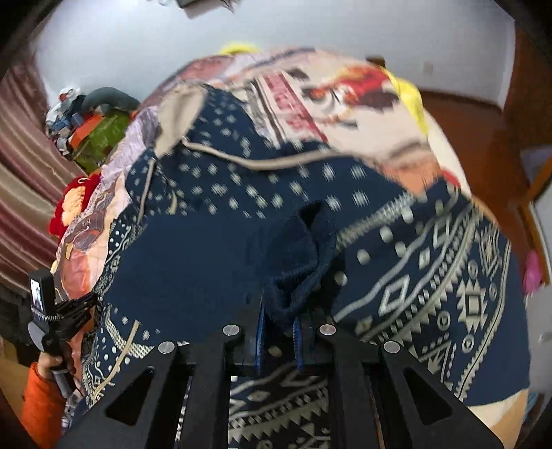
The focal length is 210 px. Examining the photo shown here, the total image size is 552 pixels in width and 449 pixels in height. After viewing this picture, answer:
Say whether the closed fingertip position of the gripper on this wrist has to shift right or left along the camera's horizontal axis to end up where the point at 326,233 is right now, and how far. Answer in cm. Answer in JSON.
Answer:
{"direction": "right", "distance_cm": 2.9}

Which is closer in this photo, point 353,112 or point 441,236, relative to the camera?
point 441,236

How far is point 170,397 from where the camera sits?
0.150ft

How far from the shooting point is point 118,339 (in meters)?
0.18

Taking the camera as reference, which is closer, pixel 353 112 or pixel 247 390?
pixel 247 390

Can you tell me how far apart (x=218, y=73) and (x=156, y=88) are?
10.94 inches

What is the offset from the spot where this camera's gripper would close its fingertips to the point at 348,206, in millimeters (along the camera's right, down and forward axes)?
(53, -57, 27)

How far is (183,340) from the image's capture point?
6.30 inches

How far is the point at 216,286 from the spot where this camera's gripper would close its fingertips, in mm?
69

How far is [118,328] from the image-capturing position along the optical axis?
190mm

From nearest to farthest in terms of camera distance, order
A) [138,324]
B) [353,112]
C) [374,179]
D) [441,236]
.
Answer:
[441,236], [374,179], [138,324], [353,112]

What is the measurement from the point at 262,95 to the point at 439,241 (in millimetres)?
329

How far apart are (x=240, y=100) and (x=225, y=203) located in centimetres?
21.0

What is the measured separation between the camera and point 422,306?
0.11 meters

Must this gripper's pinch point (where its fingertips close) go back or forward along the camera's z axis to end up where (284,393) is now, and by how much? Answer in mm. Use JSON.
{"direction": "back", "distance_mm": 21}

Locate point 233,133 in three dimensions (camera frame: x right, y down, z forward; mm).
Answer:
(-55, -122, 237)

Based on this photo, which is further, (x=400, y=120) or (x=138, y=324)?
(x=400, y=120)

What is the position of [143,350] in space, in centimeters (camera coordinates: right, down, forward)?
(-14.0, 12.2, 16.2)

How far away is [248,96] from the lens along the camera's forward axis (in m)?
0.30

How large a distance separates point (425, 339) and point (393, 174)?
13.6 cm

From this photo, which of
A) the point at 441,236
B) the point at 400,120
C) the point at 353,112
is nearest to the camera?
the point at 441,236

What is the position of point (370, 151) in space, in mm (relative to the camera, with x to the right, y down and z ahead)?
(98, -87, 201)

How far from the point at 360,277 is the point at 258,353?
0.286 feet

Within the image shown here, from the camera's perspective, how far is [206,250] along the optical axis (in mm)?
191

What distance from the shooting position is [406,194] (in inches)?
5.46

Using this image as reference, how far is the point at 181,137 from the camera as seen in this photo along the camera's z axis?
0.792 ft

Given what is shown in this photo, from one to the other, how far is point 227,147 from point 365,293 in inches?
8.34
